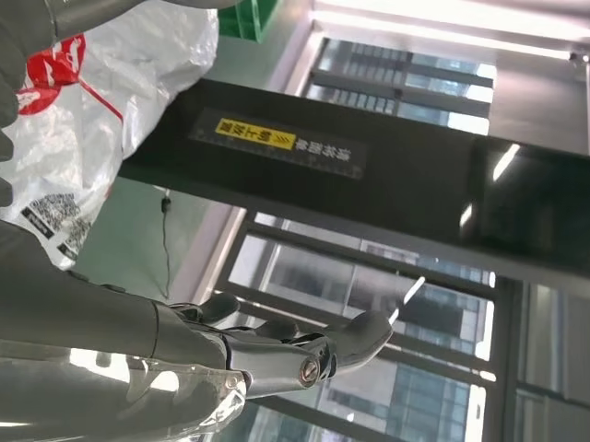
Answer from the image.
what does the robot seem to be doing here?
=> it seems to be handling a white plastic parcel, maybe for sorting.
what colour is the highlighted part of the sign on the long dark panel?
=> yellow
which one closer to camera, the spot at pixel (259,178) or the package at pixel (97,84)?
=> package at pixel (97,84)
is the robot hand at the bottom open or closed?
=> looks open, with a finger stretched out
